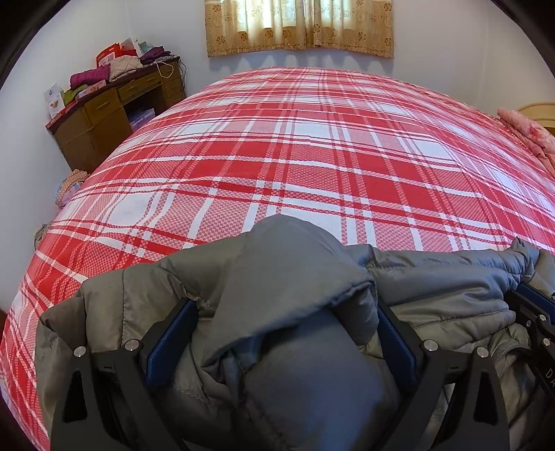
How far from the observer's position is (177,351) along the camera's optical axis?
3.09 inches

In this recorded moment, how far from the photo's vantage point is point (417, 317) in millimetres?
89

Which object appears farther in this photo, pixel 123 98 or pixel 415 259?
pixel 123 98

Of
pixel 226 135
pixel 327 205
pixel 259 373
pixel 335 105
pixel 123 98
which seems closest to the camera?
pixel 259 373

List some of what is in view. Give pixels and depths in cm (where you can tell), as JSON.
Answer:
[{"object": "pink quilt", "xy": [527, 135]}, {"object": "curtain", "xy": [298, 27]}, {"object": "wooden desk", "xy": [103, 115]}, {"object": "grey puffer jacket", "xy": [284, 364], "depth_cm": 6.2}]

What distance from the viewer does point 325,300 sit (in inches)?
2.74

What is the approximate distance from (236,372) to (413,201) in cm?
16.8

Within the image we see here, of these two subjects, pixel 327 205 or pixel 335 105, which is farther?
pixel 335 105

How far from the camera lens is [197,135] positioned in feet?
0.786

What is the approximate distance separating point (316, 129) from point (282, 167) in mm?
96

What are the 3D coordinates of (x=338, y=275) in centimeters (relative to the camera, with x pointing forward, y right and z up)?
(7.5, 2.2, -1.4)

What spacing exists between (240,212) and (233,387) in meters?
0.109

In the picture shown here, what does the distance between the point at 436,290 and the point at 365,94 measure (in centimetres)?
45.8

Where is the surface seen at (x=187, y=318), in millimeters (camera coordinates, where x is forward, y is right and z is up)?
(90, -44, -38)

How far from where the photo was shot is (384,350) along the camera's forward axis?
0.077m

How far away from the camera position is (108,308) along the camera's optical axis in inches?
3.56

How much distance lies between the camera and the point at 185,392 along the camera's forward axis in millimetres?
68

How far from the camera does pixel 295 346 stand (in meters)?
0.066
